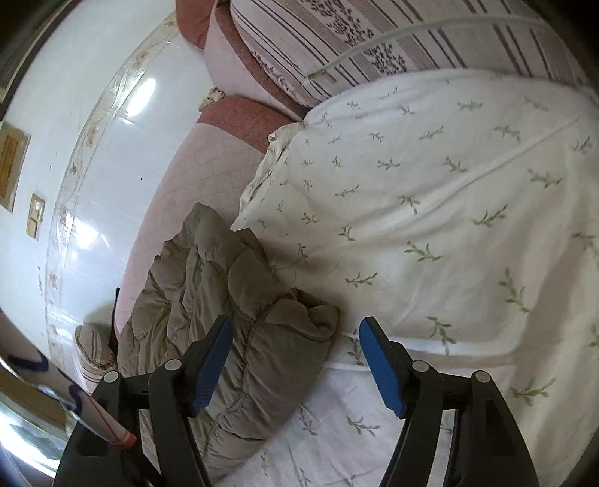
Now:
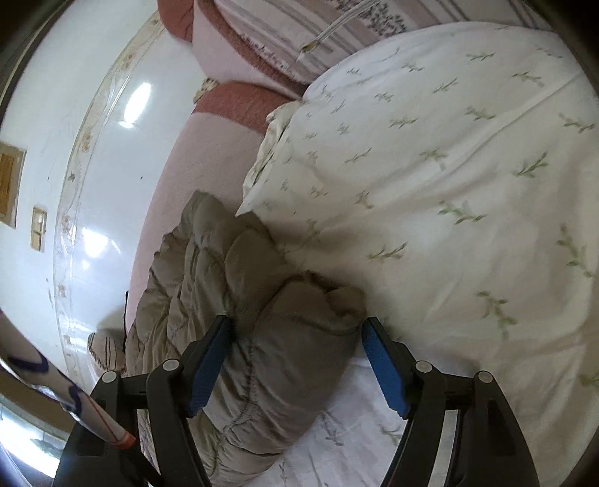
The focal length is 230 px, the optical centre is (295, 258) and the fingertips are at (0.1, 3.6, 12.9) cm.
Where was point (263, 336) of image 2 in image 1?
[257, 338]
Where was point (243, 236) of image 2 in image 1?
[244, 256]
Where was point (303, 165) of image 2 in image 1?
[298, 190]
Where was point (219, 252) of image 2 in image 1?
[222, 267]
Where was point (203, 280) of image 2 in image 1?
[207, 289]
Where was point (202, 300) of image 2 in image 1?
[205, 306]
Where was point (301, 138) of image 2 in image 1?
[298, 163]
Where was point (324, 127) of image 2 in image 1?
[320, 157]
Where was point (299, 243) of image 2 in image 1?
[288, 262]
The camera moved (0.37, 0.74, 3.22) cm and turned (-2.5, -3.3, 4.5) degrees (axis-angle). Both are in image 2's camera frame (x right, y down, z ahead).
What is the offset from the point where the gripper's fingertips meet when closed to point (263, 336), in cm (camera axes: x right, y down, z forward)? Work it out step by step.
Match in image 1: (257, 338)
Lens distortion: small
Corrected for the turn = (257, 338) rotated by (2.5, 3.3, -4.5) degrees = (277, 329)
Shift in x = 277 - 263 = 14 px
Pixels from centre = 277 - 295 = -18 px
Depth = (focal length × move right - pixels from centre × move ahead) / shift = (230 × 0.37 - (-18) × 3.22) / 14 = (85.1 - (-57.96)) / 14 = 143.06 / 14 = 10.2 cm
Right of the camera ≈ -1.5 cm
Down from the camera ≈ 3.6 cm
From the fingertips = (right, down, depth) - fingertips = (-1.5, 3.6, 10.2) - (0.1, 3.6, 12.9) = (-1.6, 0.0, -2.7) cm
Between the fingers? maybe
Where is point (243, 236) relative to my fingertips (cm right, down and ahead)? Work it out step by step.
Match in image 1: (244, 256)
Lens distortion: small
Corrected for the turn = (244, 256) rotated by (2.5, 3.3, -4.5) degrees = (257, 249)
Shift in x = 257 - 243 = 14 px
Pixels from centre = 257 - 295 = -38 px
Depth = (focal length × move right - pixels from centre × move ahead) / shift = (230 × 0.37 - (-38) × 3.22) / 14 = (85.1 - (-122.36)) / 14 = 207.46 / 14 = 14.8 cm
Right of the camera = (x - centre x) × depth / focal length = (243 - 295) × 14.8 / 230 = -3.3 cm
Down from the camera = (y - centre y) × depth / focal length = (236 - 258) × 14.8 / 230 = -1.4 cm
From the fingertips = (right, down, depth) - fingertips = (-3.3, -1.4, 14.8) - (0.1, 3.6, 12.9) = (-3.4, -5.0, 1.9) cm
Between the fingers? no
